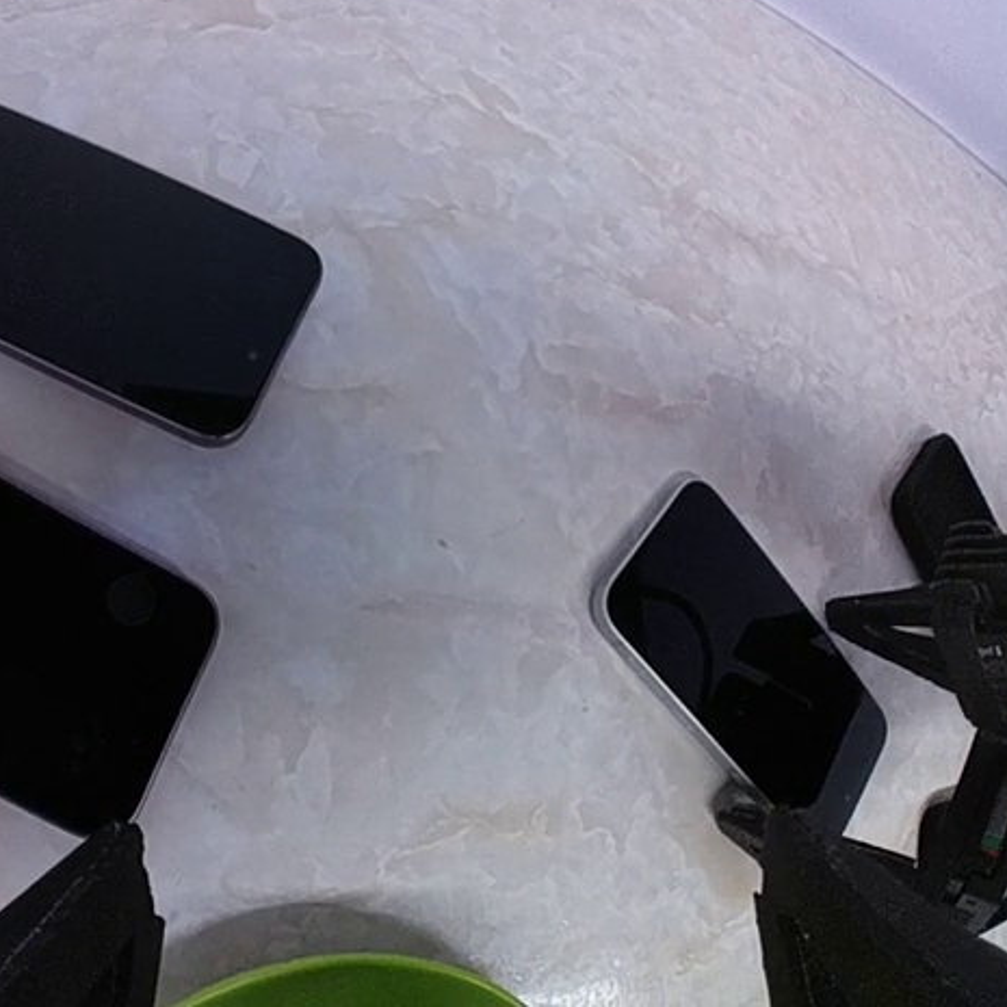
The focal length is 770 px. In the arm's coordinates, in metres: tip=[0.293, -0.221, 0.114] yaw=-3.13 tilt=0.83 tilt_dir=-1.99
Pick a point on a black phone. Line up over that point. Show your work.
Black phone: at (696, 605)
Going straight down, the gripper lands at: (286, 786)
Offset right in the image ≈ 0.140 m
Offset up in the image ≈ 0.052 m
Image right, in the arm's axes = (cos(yaw), sin(yaw)) = (cos(-3.13), sin(-3.13)) = (-1.000, -0.012)
Image up, in the arm's axes = (-sin(yaw), cos(yaw)) = (0.012, -1.000)
Move = offset right · image right + offset up · image up = 0.140 · (-1.000, -0.012) + 0.052 · (0.012, -1.000) = (-0.139, -0.054) m
Goal = tip + move = (0.293, -0.221) + (-0.139, -0.054) = (0.154, -0.275) m
Distance to move = √((-0.139)² + (-0.054)²) = 0.149 m
Lined up before the move (within 0.02 m)? 0.149 ≥ 0.02, so no
